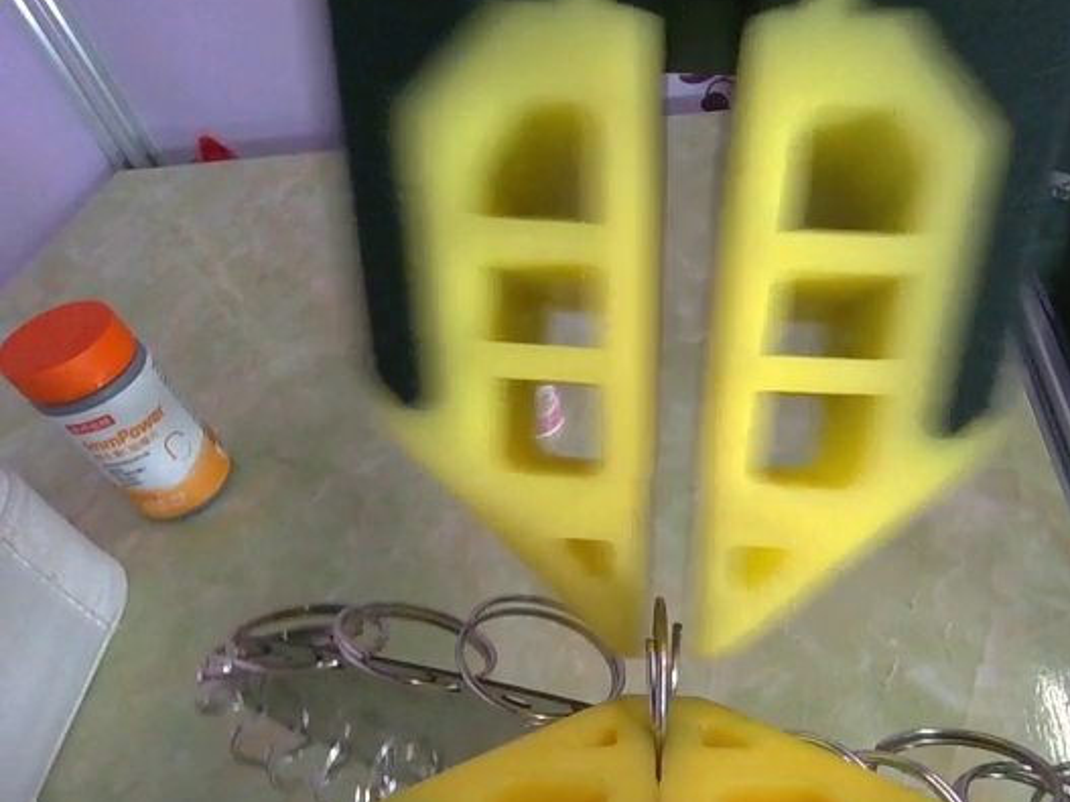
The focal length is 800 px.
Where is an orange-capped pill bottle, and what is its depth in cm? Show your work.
Location: (122, 411)
Opposite edges: (80, 448), (158, 370)
Apparent span = sqrt((158 - 80)^2 + (448 - 370)^2) = 110 px
Physical span ≈ 5.0 cm
Depth = focal length * physical span / apparent span = 800 * 5.0 / 110 = 36.4 cm
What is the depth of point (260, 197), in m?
0.65
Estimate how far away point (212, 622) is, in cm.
37.2
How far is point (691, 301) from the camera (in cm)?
48.7
